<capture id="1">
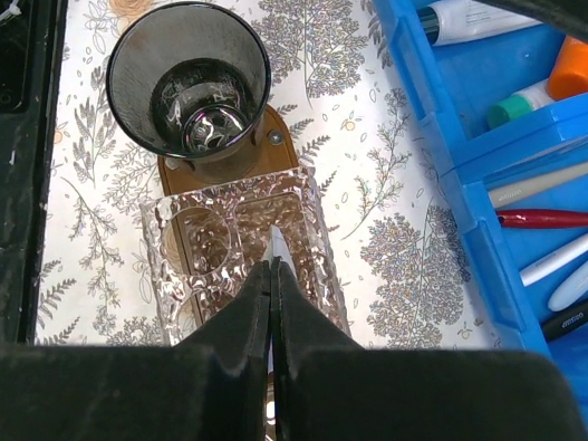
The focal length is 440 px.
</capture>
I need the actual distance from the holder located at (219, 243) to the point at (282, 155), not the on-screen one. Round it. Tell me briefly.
About 11 cm.
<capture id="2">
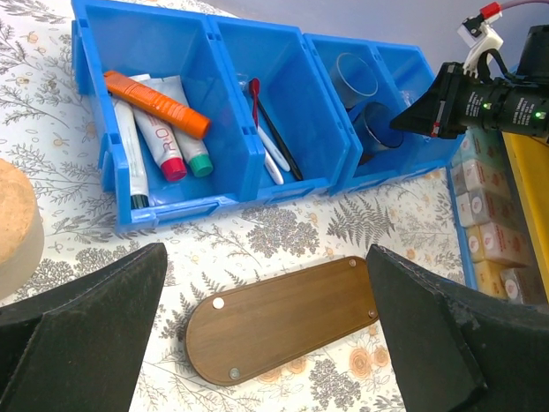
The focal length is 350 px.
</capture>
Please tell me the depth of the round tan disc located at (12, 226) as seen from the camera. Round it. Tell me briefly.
Depth: 26 cm.
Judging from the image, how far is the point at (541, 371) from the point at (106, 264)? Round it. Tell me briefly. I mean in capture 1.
Roughly 35 cm.
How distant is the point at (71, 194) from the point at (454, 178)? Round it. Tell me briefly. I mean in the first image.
Around 29 cm.
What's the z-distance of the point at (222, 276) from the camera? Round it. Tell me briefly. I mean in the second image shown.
Maybe 44 cm.
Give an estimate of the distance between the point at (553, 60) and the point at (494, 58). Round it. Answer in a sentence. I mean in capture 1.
My estimate is 5 cm.
